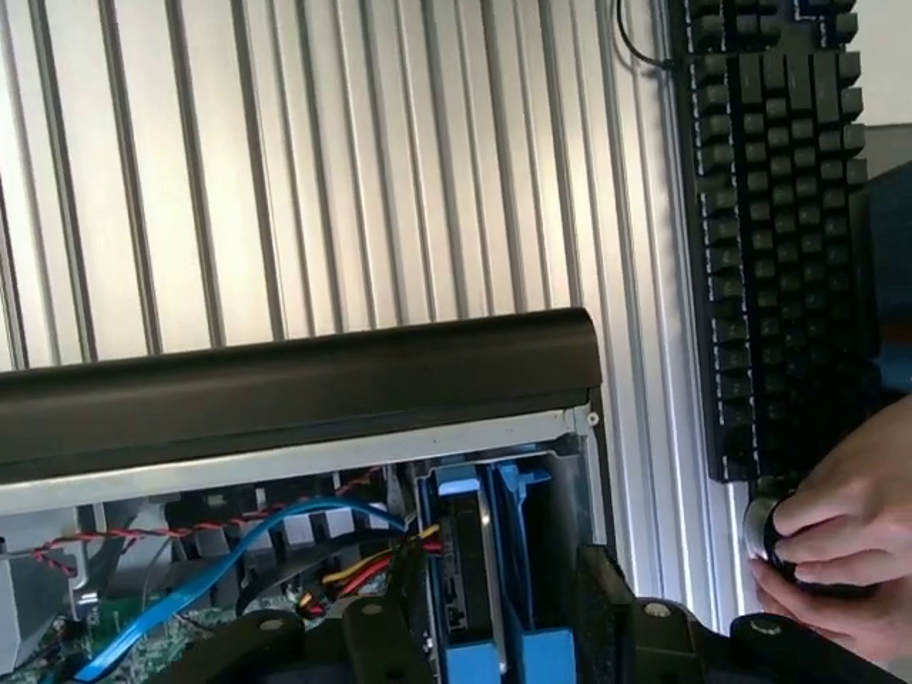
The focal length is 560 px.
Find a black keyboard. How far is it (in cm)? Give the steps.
Position in the image: (767, 74)
Endpoints: (690, 241), (868, 229)
Apparent size = √((868 - 690)² + (241 - 229)²) = 178 px
Real size ≈ 12.1 cm
Depth = focal length · real size / apparent size = 560 · 12.1 / 178 = 38.1 cm
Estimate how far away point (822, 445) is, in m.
0.38
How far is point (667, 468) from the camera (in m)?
0.40
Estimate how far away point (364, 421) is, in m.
0.20
